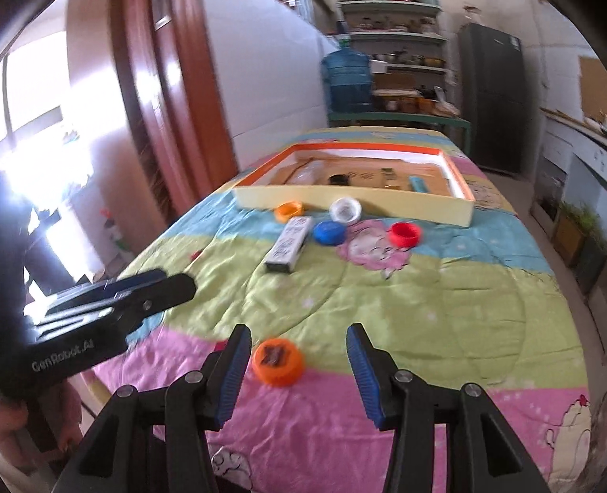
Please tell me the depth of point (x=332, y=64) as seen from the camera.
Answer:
~106.8 centimeters.
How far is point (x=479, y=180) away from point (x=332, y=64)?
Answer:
~117.1 centimeters.
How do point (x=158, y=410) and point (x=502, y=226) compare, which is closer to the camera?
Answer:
Point (x=158, y=410).
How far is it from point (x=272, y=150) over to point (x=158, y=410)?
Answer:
~67.5 centimeters.
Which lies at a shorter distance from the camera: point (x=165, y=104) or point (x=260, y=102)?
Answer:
Point (x=165, y=104).
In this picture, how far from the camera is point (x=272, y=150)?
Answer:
~64.5 centimeters.
